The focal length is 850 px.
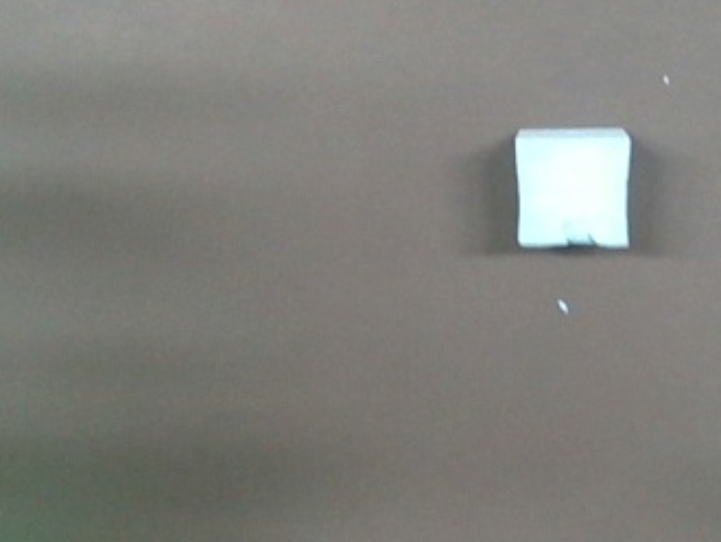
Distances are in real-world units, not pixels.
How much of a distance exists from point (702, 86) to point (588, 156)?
9.4 centimetres

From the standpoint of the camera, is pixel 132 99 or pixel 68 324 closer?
pixel 132 99

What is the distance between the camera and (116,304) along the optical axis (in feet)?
1.878

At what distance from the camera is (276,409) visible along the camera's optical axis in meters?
0.569

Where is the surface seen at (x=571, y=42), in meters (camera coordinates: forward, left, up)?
(0.481, -0.121, 0.131)

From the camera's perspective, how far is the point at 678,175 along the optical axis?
485mm

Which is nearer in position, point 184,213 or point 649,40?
point 649,40

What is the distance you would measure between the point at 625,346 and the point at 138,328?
1.037ft

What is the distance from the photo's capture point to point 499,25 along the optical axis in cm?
48.6

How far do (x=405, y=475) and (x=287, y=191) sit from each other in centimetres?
20.2

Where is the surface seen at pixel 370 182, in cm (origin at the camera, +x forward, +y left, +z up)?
(52.2, -0.7, 5.3)

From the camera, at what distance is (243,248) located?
21.54 inches

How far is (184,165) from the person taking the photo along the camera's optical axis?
542mm

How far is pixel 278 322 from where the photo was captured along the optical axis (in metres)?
0.554

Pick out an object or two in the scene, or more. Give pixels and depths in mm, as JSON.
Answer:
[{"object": "blue block", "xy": [571, 189], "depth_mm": 443}]

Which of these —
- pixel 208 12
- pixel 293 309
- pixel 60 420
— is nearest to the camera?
pixel 208 12

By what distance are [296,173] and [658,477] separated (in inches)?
11.94

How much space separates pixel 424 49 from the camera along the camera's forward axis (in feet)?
1.631
